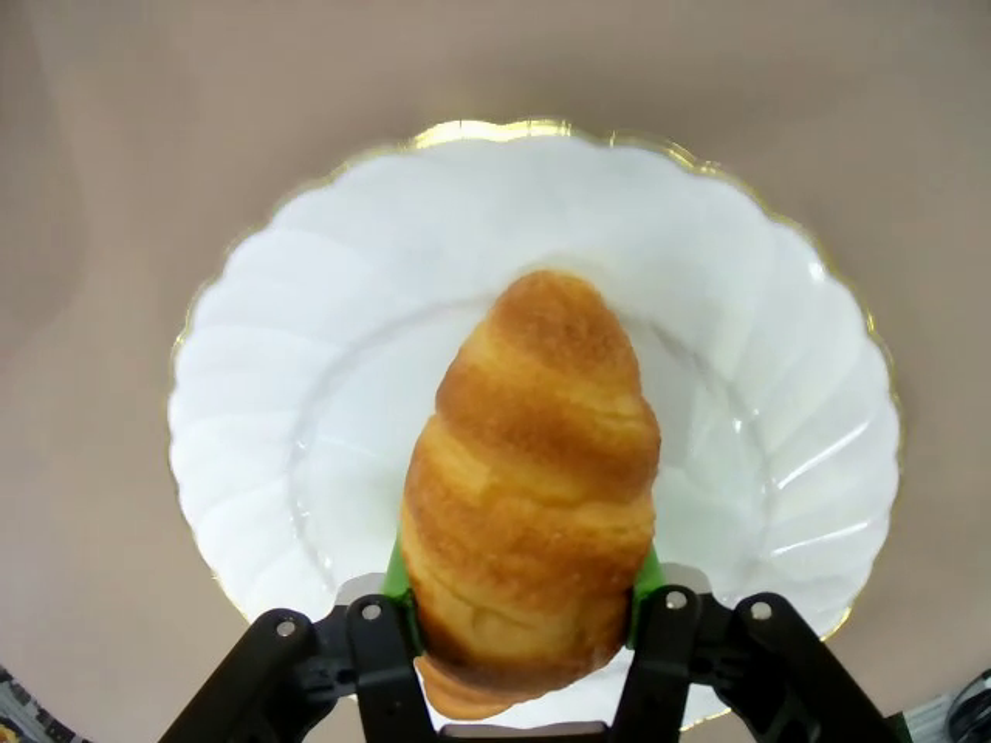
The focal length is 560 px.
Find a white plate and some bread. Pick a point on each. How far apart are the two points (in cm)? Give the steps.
White plate: pixel (279, 355), depth ≈ 13.8 cm
Bread: pixel (530, 488), depth ≈ 11.2 cm
Gap in the image plane ≈ 6.9 cm
Depth gap = 13.8 − 11.2 = 2.6 cm
Total distance = √(gap in the image plane² + depth gap²) = √(6.9² + 2.6²) = 7.4 cm
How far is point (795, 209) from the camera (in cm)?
11.6
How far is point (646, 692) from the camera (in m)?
0.08
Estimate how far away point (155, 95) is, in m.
0.12
